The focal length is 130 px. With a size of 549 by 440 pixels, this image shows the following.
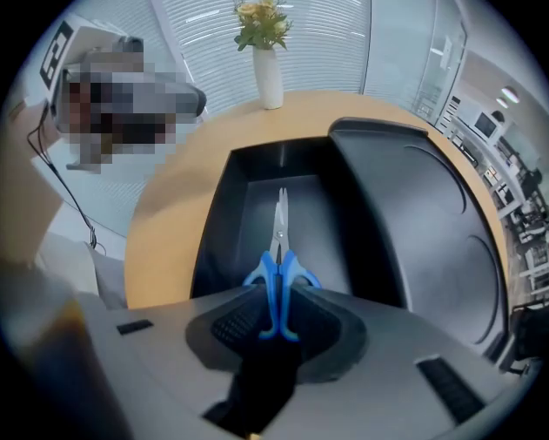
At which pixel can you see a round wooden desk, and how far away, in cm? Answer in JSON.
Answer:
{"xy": [174, 199], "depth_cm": 23.1}

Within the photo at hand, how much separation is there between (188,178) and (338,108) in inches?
17.85

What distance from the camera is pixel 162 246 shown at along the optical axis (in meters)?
0.191

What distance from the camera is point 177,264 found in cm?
16.9

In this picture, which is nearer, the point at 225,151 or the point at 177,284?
the point at 177,284

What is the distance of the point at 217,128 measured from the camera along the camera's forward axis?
0.342 metres

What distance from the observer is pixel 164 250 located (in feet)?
0.609

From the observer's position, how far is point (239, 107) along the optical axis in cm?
42.5

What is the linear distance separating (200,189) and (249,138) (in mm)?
154

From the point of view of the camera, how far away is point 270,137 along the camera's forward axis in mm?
251

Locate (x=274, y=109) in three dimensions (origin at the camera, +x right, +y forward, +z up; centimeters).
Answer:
(-0.2, 34.1, 34.8)

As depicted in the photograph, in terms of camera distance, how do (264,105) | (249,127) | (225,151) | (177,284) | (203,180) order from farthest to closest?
(264,105) > (249,127) > (225,151) > (203,180) > (177,284)

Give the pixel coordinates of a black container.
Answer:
[223, 215]

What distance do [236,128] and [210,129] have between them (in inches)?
4.66

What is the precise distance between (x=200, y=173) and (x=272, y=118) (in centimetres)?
23.7

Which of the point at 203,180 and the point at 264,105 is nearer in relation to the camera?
the point at 203,180

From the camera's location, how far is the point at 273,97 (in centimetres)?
29.6

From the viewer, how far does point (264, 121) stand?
30.0 cm

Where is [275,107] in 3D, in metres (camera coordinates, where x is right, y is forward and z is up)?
(0.001, 0.331, 0.345)
